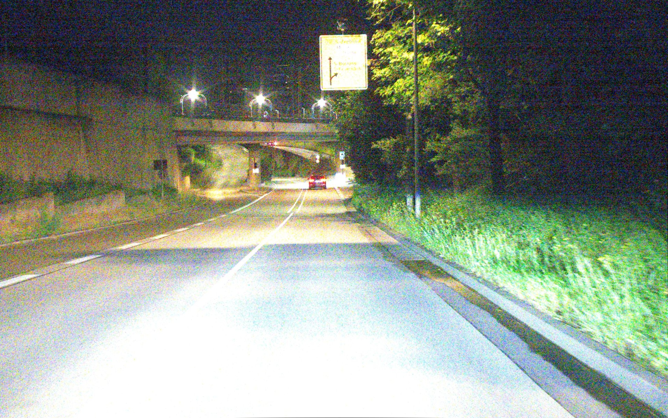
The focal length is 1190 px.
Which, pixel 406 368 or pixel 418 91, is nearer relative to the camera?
pixel 406 368

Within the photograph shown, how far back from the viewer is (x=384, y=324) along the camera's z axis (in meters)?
13.4

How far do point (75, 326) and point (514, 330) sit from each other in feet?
15.8

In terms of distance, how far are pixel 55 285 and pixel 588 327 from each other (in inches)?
387

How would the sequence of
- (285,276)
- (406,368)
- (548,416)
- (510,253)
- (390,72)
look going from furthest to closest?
(390,72), (285,276), (510,253), (406,368), (548,416)

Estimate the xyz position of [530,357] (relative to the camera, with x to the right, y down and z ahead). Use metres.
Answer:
(1.81, 1.38, 10.85)

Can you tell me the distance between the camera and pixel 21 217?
124 feet

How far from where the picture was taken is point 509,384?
30.9 ft

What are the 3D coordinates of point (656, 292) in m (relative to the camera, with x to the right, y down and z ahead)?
(3.57, 0.96, 13.11)

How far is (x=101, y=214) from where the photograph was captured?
5137cm

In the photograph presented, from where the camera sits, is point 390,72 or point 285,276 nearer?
point 285,276

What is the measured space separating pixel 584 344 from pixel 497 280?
6311 mm

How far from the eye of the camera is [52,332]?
1244 cm

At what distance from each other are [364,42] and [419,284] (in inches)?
1052

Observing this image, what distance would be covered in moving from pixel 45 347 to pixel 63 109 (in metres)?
43.7

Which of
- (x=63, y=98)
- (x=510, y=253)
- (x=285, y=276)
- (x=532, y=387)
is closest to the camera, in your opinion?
(x=532, y=387)

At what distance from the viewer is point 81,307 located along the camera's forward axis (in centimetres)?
1511

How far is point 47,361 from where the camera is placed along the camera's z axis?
1048 cm

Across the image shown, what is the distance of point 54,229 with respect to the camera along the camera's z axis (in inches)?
1483

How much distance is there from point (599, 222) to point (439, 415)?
40.5ft

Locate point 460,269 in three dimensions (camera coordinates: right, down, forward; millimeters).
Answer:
(2177, 1084, 20115)

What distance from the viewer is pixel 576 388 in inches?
359

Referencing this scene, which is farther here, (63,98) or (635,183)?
(63,98)
